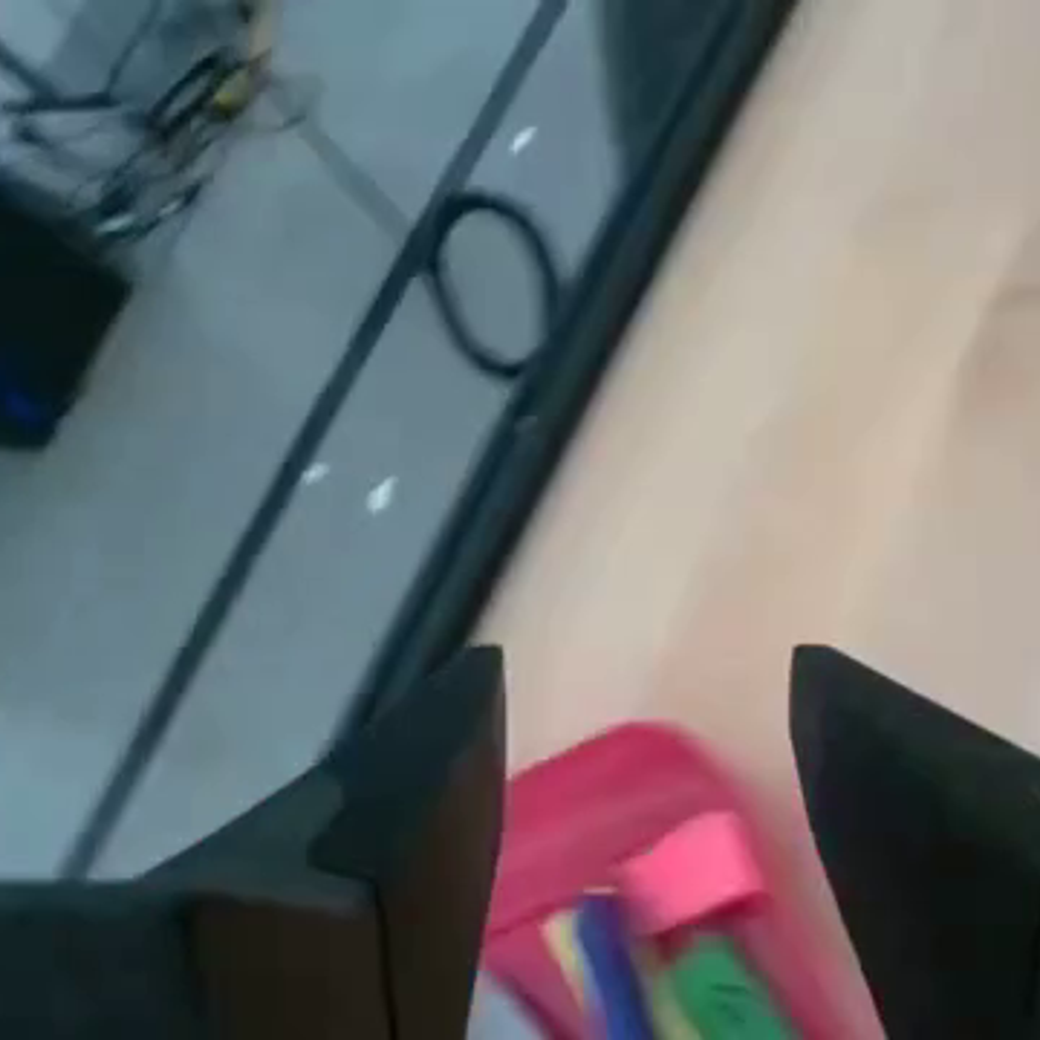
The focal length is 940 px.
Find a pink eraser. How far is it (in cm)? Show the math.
Pixel: (691, 876)
Opposite edges: (669, 833), (703, 916)
Size in pixels = √((703 − 669)² + (916 − 833)²) = 90 px
Physical size ≈ 2.1 cm
Depth = focal length × physical size ÷ size in pixels = 940 × 2.1 ÷ 90 = 21.9 cm
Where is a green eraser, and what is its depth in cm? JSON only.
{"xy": [717, 986], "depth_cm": 22.5}
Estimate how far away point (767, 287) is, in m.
0.31
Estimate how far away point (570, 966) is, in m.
0.26
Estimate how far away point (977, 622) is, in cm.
24.1
